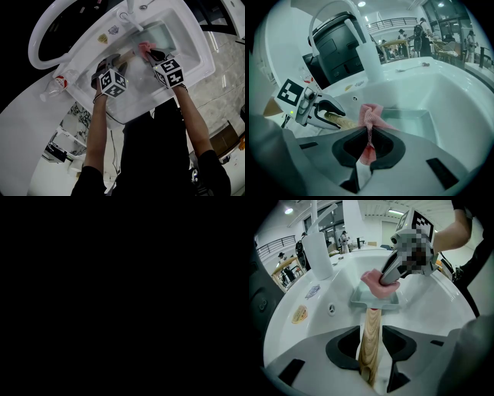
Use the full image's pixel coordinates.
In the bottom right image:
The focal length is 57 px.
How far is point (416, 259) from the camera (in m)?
0.09
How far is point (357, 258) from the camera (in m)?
0.27
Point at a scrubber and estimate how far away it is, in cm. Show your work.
Pixel: (377, 282)
Endpoints: (361, 275), (392, 292)
Size in pixels = sqrt((392 - 361)^2 + (292 - 275)^2) = 35 px
Actual size: about 9.3 cm
Distance from the camera = focal length * actual size / size in pixels = 57 * 9.3 / 35 = 15.1 cm
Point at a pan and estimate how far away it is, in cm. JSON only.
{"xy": [360, 300], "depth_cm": 23.7}
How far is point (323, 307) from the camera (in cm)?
8.7
